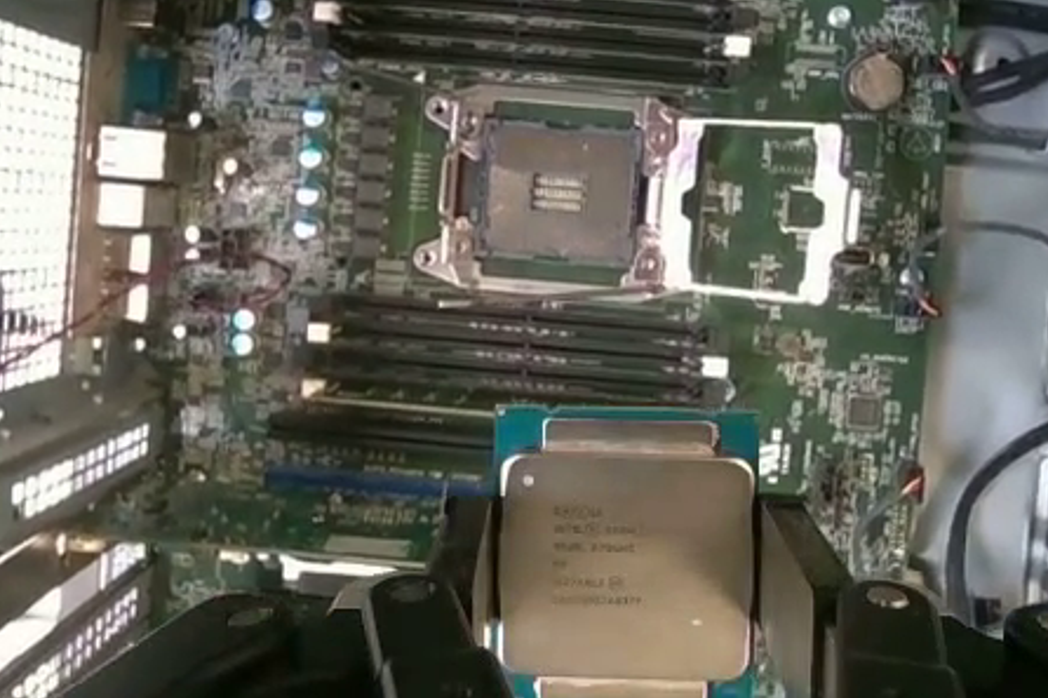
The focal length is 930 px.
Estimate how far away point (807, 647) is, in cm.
12.0
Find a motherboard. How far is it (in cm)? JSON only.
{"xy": [482, 175], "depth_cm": 34.6}
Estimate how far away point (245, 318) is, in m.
0.342
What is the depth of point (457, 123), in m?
0.344
